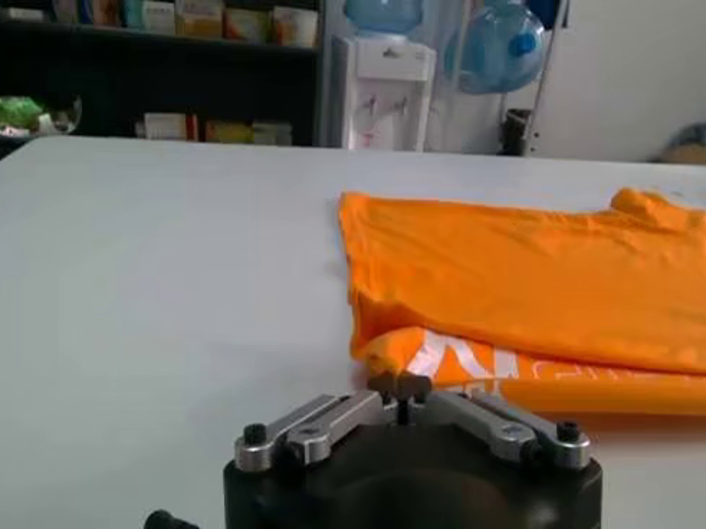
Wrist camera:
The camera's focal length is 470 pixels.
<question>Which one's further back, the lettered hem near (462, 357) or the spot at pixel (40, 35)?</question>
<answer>spot at pixel (40, 35)</answer>
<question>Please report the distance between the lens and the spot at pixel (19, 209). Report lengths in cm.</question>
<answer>44.1</answer>
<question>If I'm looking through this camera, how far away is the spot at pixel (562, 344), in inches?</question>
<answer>12.1</answer>
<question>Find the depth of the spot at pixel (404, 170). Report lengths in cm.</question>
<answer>63.5</answer>
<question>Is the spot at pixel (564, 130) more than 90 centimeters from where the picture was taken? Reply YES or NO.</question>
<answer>YES</answer>
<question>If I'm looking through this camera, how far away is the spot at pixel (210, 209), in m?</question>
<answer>0.474</answer>
